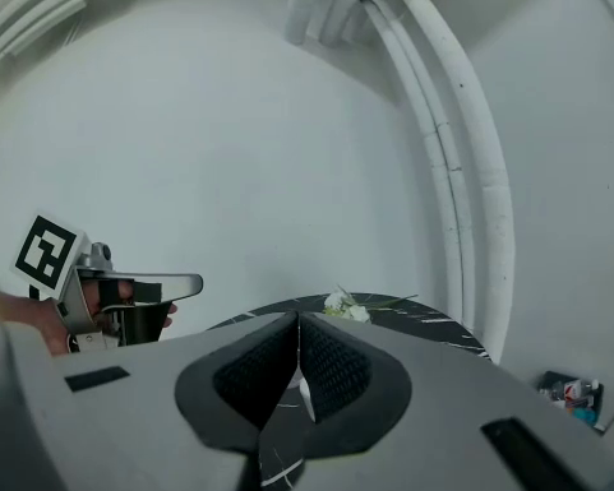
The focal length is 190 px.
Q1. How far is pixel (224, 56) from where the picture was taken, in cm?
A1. 61.6 centimeters

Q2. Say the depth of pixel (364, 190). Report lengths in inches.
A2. 32.0 inches

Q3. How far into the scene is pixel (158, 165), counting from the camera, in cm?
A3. 62.0 centimeters

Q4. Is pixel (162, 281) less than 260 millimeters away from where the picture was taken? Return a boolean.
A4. true

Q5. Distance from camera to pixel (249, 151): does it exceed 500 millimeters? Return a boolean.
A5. true

